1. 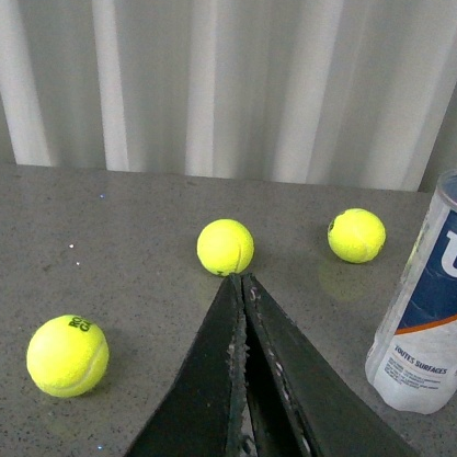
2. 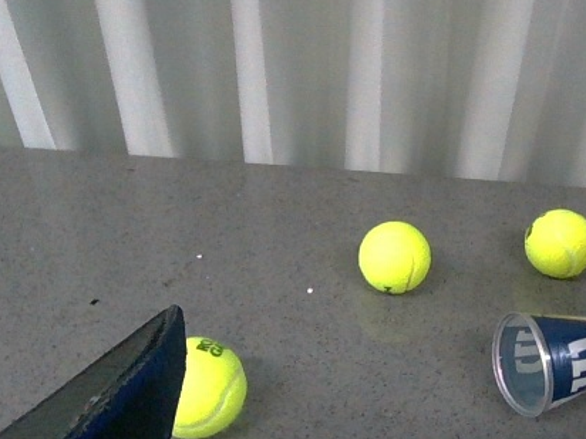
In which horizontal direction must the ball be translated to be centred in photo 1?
right

